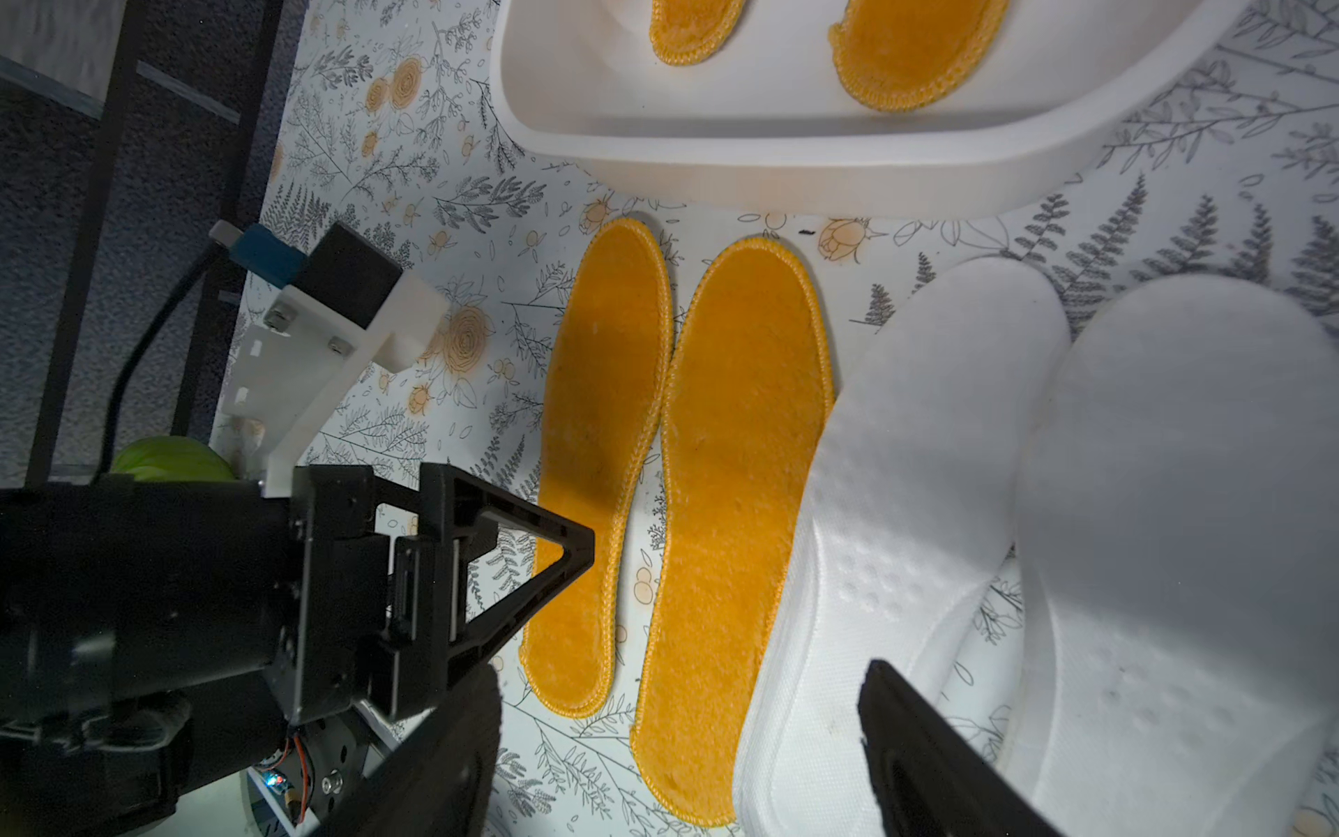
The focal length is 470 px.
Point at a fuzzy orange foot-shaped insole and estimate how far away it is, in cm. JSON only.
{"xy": [750, 373], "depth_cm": 20.9}
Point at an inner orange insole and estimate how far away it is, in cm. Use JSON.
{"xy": [909, 47], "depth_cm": 18.8}
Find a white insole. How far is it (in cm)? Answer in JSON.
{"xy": [904, 533], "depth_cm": 17.4}
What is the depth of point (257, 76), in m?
0.48
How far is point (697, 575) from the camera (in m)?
0.21
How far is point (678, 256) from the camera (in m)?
0.24
